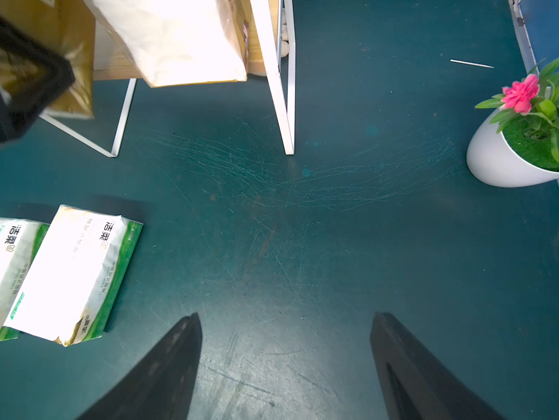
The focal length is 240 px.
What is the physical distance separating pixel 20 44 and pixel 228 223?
9.49 inches

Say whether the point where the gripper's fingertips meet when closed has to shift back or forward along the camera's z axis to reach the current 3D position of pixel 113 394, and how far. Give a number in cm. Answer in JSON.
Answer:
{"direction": "back", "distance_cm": 3.8}

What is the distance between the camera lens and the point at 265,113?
1.238ft

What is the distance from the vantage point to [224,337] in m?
0.299

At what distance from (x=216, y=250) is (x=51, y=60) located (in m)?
0.235

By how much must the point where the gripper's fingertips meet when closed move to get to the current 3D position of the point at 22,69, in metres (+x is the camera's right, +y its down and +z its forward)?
(-0.150, -0.123, 0.037)

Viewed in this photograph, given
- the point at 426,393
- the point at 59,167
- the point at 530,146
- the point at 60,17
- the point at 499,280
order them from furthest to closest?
1. the point at 59,167
2. the point at 499,280
3. the point at 530,146
4. the point at 60,17
5. the point at 426,393

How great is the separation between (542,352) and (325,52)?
47.6cm

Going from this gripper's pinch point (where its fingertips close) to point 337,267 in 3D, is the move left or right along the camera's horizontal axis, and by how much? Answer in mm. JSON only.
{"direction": "right", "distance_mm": 74}

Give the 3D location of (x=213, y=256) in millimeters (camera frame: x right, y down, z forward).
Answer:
(-91, 59, 325)

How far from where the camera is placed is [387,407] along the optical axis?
86mm

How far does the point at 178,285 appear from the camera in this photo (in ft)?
1.049

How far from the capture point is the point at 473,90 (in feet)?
1.168

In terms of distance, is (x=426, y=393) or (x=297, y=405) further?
(x=297, y=405)

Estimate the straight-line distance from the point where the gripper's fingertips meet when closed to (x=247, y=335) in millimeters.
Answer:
226

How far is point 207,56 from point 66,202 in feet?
1.155

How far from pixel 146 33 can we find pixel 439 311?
1.248 feet

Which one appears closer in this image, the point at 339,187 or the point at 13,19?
the point at 13,19

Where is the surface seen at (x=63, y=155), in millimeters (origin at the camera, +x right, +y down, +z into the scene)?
(-358, -84, 388)

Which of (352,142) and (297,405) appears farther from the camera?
(352,142)

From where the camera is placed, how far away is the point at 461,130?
0.341 m

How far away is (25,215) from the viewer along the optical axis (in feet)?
1.198

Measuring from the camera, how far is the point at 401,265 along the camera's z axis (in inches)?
11.87

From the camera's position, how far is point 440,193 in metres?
0.320

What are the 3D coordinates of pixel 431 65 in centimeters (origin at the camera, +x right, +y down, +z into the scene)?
(24.9, -22.0, 37.4)

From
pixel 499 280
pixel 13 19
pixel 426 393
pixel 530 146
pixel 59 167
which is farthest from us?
pixel 59 167

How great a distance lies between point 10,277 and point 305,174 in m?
0.398
